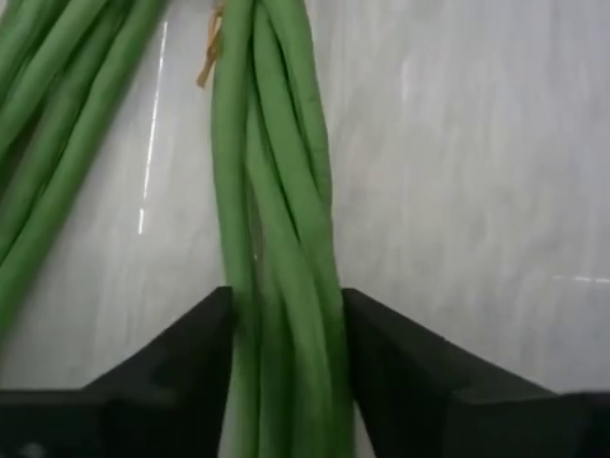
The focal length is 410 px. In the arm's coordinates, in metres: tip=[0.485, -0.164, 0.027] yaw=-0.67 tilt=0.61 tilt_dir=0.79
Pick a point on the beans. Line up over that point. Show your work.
Beans: at (285, 333)
Where the gripper would land: (288, 304)
Gap right in the image ≈ -0.001 m
Gap up in the image ≈ -0.007 m
Image right, in the arm's axes = (cos(yaw), sin(yaw)) = (cos(-0.67), sin(-0.67)) = (0.784, -0.621)
Image up, in the arm's axes = (-sin(yaw), cos(yaw)) = (0.621, 0.784)
Move = gap right × image right + gap up × image up = -0.001 × (0.784, -0.621) + (-0.007) × (0.621, 0.784) = (-0.005, -0.005) m
Target = tip + move = (0.485, -0.164) + (-0.005, -0.005) = (0.480, -0.169) m
Length of the move = √((-0.005)² + (-0.005)²) = 0.007 m
Lined up to begin with (within 0.02 m)? 0.007 < 0.02, so yes
